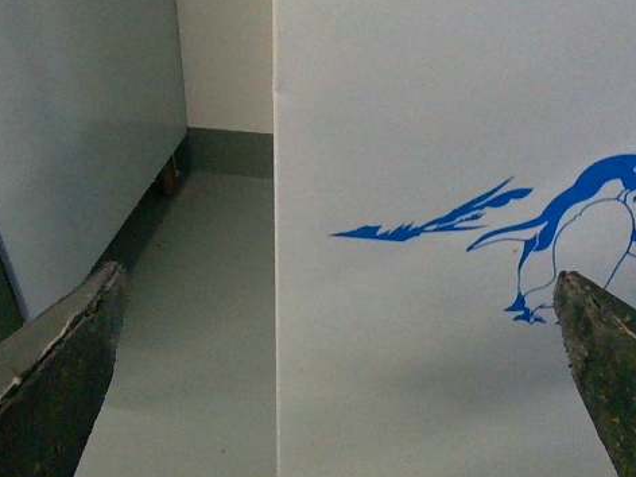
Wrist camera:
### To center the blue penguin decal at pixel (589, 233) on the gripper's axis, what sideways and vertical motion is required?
right 15.6 centimeters; down 10.7 centimeters

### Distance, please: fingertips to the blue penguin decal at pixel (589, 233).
24.9 centimeters

